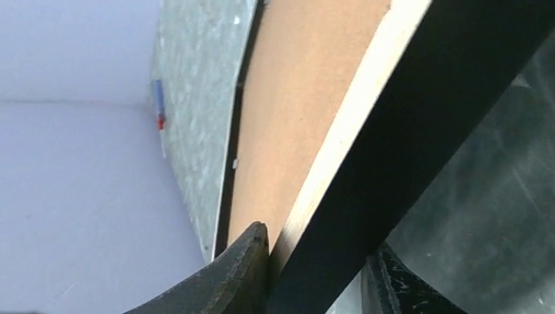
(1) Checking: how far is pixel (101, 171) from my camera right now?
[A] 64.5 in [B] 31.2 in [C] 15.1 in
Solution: B
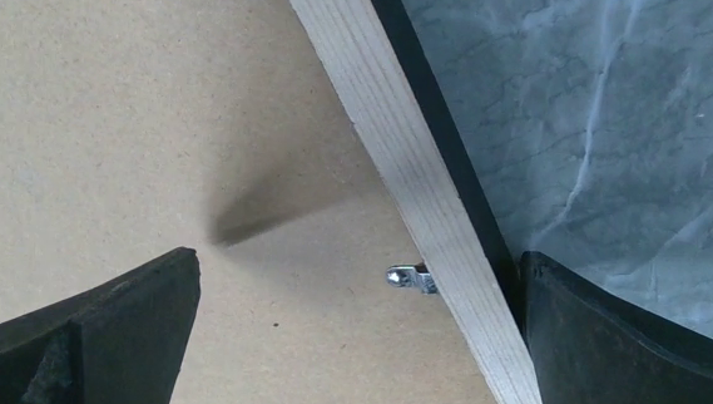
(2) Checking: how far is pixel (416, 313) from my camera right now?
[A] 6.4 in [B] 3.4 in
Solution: A
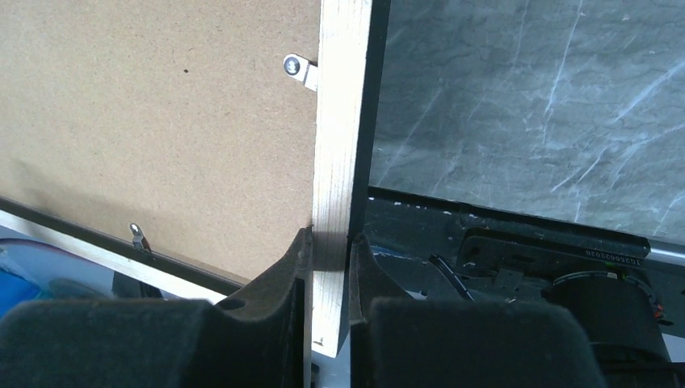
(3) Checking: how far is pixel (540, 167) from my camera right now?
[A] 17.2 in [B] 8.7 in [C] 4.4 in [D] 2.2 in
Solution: B
